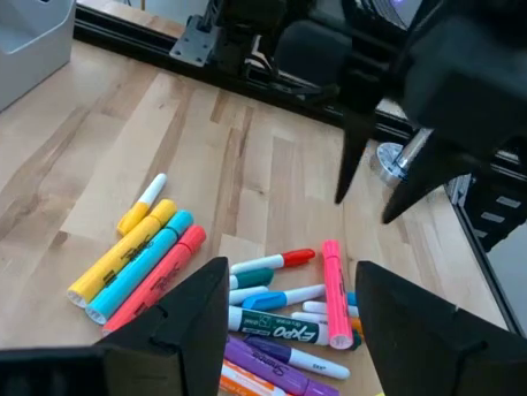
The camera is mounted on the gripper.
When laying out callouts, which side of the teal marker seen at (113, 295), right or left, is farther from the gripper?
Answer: Left
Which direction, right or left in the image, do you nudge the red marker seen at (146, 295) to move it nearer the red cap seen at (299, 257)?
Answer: Right
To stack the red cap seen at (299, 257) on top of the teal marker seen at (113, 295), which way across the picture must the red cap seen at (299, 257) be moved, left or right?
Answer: Left
